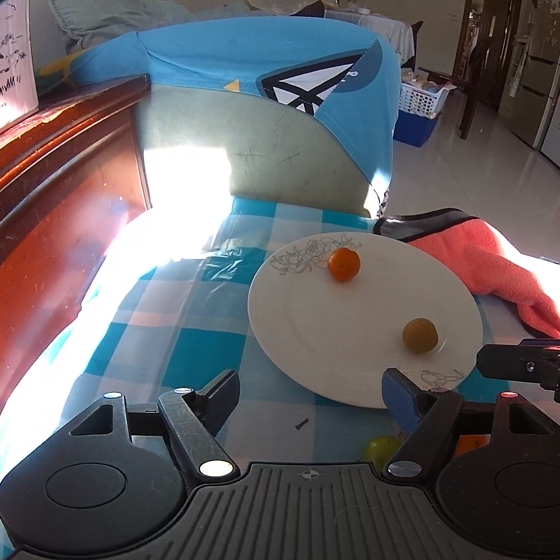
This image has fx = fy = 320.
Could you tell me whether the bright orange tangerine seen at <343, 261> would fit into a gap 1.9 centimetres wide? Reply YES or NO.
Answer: NO
